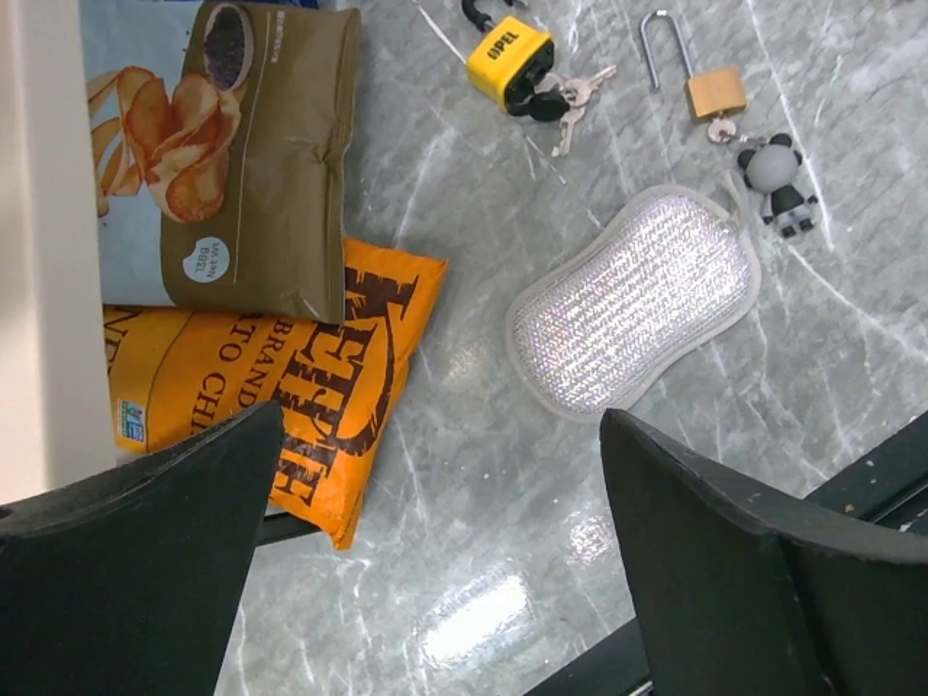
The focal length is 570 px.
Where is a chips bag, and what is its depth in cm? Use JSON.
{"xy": [184, 369], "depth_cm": 31.2}
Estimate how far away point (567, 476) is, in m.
0.344
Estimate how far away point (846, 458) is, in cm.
32.5
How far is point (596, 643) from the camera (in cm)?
33.5
